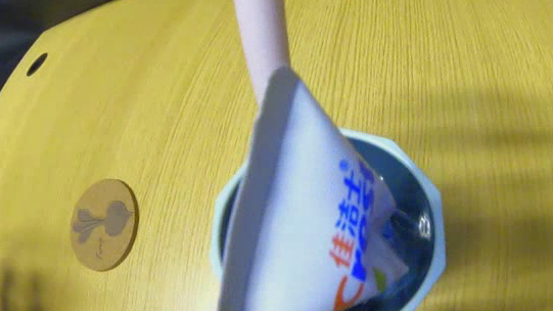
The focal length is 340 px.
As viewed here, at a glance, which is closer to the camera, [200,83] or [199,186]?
[199,186]

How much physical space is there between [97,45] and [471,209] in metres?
0.49

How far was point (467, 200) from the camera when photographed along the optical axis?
173 mm

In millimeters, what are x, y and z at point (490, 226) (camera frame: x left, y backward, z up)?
(-126, -161, -45)

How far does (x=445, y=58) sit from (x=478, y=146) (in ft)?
0.30

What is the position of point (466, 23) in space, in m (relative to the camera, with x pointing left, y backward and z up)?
(-0.164, -0.243, 0.147)

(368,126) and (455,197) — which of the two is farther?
(368,126)

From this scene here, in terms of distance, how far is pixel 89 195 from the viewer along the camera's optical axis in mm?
262

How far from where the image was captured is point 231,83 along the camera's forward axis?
0.27m

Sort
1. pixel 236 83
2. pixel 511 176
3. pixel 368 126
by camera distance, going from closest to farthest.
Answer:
1. pixel 511 176
2. pixel 368 126
3. pixel 236 83

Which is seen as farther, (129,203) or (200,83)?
(200,83)

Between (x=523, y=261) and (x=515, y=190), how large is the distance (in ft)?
0.17

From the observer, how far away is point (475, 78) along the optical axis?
212 mm

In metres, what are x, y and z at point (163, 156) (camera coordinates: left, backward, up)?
(0.092, -0.257, 0.002)

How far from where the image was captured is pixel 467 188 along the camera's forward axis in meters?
0.18

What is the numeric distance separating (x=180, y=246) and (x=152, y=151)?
0.310ft

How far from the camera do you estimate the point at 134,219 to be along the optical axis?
23.4cm

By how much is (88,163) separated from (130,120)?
62 mm

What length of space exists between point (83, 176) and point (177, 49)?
17.0 cm

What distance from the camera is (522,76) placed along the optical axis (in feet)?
0.66

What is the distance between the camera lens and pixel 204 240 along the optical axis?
0.21 meters

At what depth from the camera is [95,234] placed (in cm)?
24.0

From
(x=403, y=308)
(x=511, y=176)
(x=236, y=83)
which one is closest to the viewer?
(x=403, y=308)
